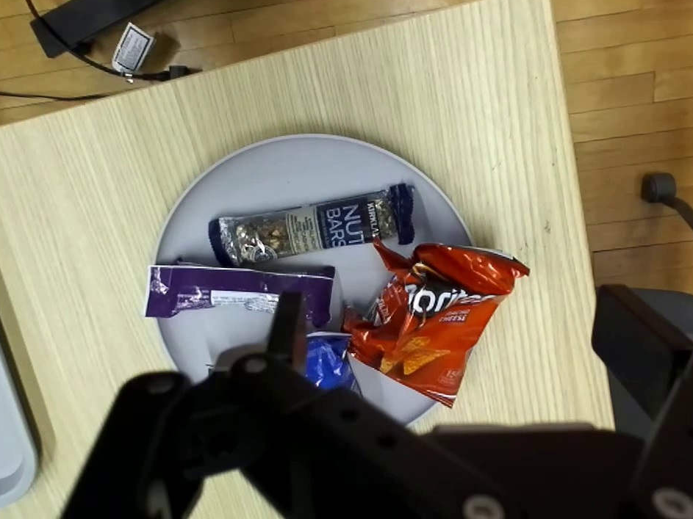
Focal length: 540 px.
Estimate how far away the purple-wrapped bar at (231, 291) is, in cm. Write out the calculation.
True size ≈ 14.4 cm
Edges: (148, 286), (331, 297)
Size in pixels = √((331 − 148)² + (297 − 286)²) = 183 px
Distance = focal length × true size / size in pixels = 540 × 14.4 / 183 = 42.5 cm
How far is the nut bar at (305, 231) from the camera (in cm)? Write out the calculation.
True size ≈ 15.8 cm
Edges: (213, 249), (411, 212)
Size in pixels = √((411 − 213)² + (249 − 212)²) = 201 px
Distance = focal length × true size / size in pixels = 540 × 15.8 / 201 = 42.4 cm
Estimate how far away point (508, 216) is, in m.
0.417
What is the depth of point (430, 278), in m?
0.348
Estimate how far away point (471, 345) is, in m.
0.402
